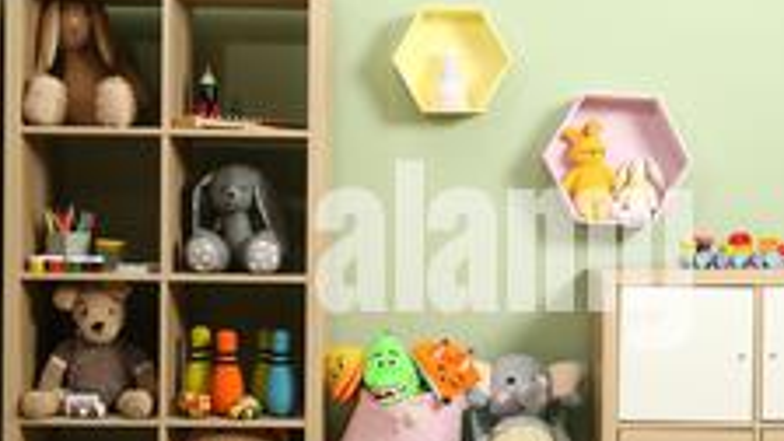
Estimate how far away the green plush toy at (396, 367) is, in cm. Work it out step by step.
Opposite edges: (392, 334), (392, 402)
True size: about 15.8 cm
Size in pixels = 402 - 334 = 68 px
Focal length: about 1340 px
Distance from the camera = focal length * true size / size in pixels = 1340 * 15.8 / 68 = 311.4 cm
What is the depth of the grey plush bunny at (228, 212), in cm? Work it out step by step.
Opposite edges: (234, 163), (234, 268)
True size: about 24.6 cm
Size in pixels = 268 - 163 = 105 px
Distance from the camera = focal length * true size / size in pixels = 1340 * 24.6 / 105 = 313.9 cm
